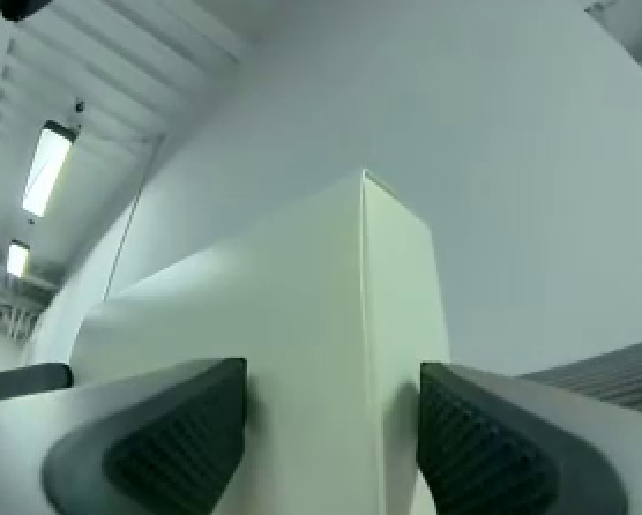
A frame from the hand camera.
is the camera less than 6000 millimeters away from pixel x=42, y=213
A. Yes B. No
A
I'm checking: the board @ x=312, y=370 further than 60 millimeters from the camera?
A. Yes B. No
A
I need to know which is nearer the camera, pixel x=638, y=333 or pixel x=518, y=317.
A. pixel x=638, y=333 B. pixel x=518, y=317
A
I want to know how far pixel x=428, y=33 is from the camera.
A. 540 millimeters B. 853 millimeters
A
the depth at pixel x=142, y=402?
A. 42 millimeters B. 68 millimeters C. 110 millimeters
B
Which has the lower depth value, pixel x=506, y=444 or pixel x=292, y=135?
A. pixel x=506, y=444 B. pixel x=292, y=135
A
